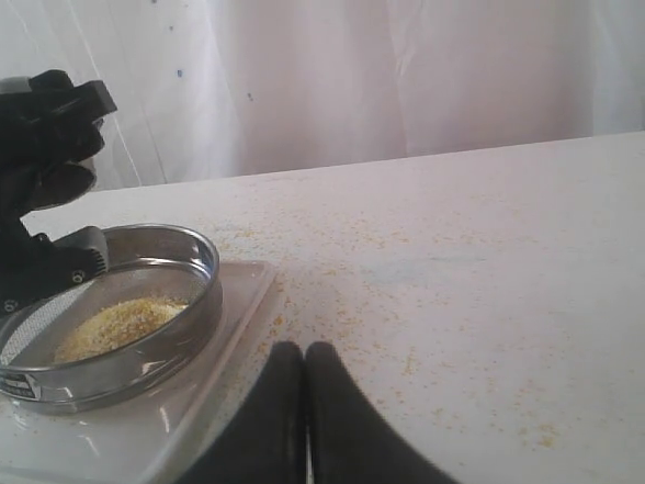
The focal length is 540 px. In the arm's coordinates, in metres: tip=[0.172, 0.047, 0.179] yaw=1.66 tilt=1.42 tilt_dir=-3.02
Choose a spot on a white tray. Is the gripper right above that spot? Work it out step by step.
White tray: at (108, 450)
Spot straight below the gripper: below the image
Error right in the image ≈ -0.154 m
Error up in the image ≈ 0.158 m
Image right, in the arm's axes = (cos(yaw), sin(yaw)) = (cos(1.66), sin(1.66)) = (-0.089, 0.996)
Image up, in the arm's axes = (-sin(yaw), cos(yaw)) = (-0.996, -0.089)
Move = error right × image right + error up × image up = -0.154 × (-0.089, 0.996) + 0.158 × (-0.996, -0.089) = (-0.144, -0.167) m
Goal = tip + move = (0.172, 0.047) + (-0.144, -0.167) = (0.028, -0.120) m
Distance to move = √((-0.144)² + (-0.167)²) = 0.221 m
Lined up (within 0.02 m)? 0.221 ≥ 0.02, so no
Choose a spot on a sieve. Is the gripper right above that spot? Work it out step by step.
Sieve: at (153, 254)
Spot straight below the gripper: below the image
Error right in the image ≈ -0.168 m
Error up in the image ≈ 0.382 m
Image right, in the arm's axes = (cos(yaw), sin(yaw)) = (cos(1.66), sin(1.66)) = (-0.089, 0.996)
Image up, in the arm's axes = (-sin(yaw), cos(yaw)) = (-0.996, -0.089)
Move = error right × image right + error up × image up = -0.168 × (-0.089, 0.996) + 0.382 × (-0.996, -0.089) = (-0.366, -0.201) m
Goal = tip + move = (0.172, 0.047) + (-0.366, -0.201) = (-0.194, -0.154) m
Distance to move = √((-0.366)² + (-0.201)²) = 0.418 m
Lined up (within 0.02 m)? 0.418 ≥ 0.02, so no
